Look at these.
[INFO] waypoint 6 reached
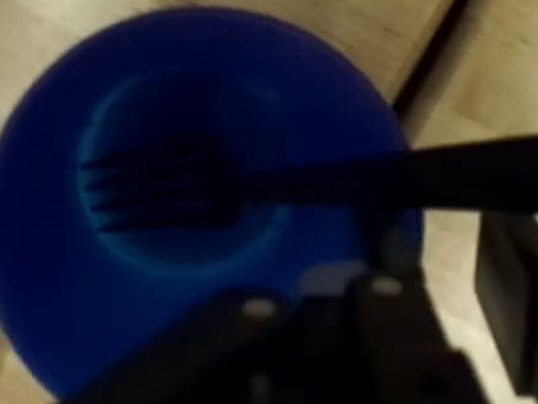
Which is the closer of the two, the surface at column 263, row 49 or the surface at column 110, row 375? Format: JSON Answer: {"answer": "surface at column 110, row 375"}
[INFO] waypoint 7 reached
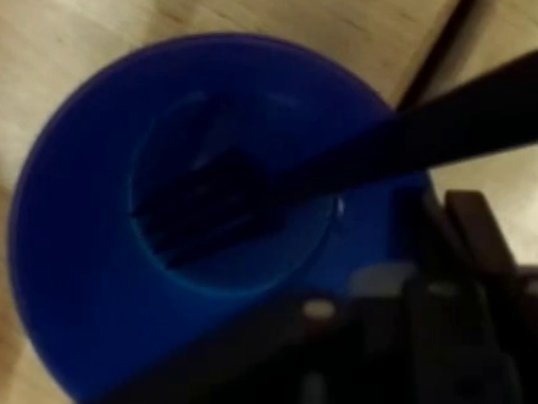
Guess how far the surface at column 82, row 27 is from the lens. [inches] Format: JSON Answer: {"answer_in": 10.2}
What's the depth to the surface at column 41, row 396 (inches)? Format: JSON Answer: {"answer_in": 10.9}
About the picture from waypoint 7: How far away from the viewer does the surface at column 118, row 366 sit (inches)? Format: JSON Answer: {"answer_in": 7.2}
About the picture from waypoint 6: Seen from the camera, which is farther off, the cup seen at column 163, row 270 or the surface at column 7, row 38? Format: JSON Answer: {"answer": "surface at column 7, row 38"}
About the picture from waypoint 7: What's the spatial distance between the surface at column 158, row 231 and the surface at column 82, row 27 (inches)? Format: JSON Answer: {"answer_in": 3.8}
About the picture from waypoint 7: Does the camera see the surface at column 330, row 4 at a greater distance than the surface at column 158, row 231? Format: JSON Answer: {"answer": true}
